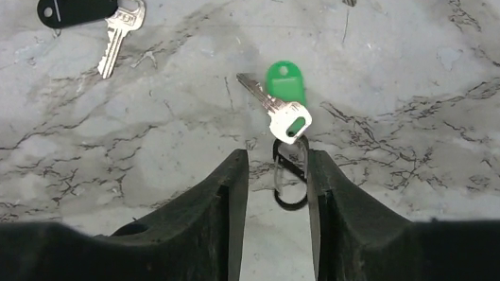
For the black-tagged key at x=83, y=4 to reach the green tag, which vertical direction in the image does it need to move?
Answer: Down
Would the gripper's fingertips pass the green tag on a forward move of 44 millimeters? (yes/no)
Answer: No
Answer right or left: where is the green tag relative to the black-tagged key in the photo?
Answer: Right
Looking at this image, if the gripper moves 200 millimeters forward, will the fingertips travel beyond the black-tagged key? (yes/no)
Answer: Yes
